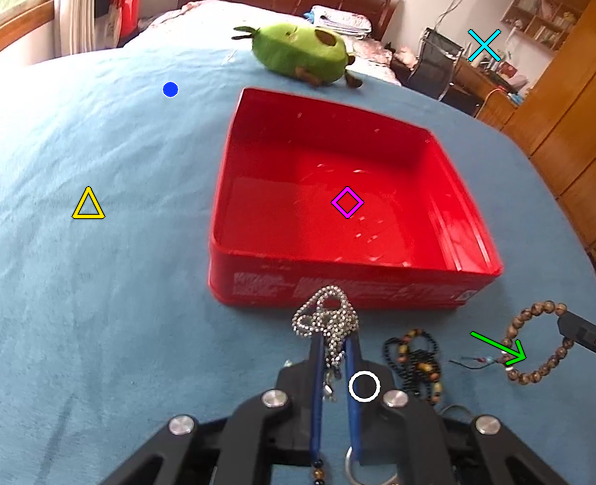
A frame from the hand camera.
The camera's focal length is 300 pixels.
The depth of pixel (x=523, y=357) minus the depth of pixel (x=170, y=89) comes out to -12.8 centimetres.
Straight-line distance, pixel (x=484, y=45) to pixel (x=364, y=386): 331.6 centimetres.
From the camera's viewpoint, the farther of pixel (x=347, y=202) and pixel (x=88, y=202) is pixel (x=347, y=202).
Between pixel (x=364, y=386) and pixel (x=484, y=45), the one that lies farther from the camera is pixel (x=484, y=45).
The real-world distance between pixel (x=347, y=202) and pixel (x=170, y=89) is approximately 29.1 centimetres.
